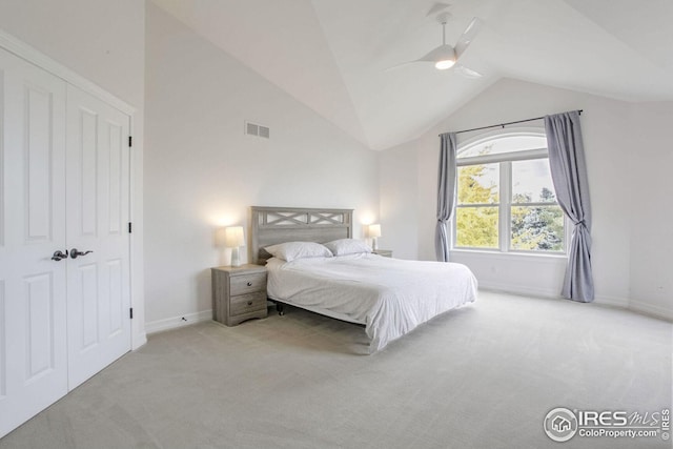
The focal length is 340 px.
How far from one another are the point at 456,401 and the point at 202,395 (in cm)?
180

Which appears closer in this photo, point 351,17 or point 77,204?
point 77,204

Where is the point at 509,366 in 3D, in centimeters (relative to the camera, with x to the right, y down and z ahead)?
(149, 122, 288)

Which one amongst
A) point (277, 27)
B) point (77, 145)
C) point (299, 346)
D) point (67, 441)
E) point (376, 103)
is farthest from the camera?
point (376, 103)

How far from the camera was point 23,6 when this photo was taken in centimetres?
213

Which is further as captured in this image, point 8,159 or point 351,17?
point 351,17

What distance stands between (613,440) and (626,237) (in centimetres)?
389

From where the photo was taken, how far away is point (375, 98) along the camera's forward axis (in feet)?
17.4

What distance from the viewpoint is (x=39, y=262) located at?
2.24 m

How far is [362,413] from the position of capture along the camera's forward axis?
86.2 inches

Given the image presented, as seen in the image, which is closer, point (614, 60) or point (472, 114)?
point (614, 60)

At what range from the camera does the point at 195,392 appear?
2.45m

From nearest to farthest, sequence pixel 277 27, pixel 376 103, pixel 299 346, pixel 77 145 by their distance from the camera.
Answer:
pixel 77 145 < pixel 299 346 < pixel 277 27 < pixel 376 103

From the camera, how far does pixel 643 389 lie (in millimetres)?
2486

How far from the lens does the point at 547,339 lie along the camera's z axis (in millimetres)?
3512

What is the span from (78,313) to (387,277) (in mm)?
2796

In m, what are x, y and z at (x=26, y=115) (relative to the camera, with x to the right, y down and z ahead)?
(-1.98, -0.70, 2.15)

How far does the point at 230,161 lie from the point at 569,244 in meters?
5.24

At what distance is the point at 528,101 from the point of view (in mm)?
5492

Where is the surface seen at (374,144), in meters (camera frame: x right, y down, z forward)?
(0.77, -1.60, 6.74)

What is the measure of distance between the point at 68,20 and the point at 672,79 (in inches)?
230

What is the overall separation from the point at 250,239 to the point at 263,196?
2.19 ft

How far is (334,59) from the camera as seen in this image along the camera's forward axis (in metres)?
4.40
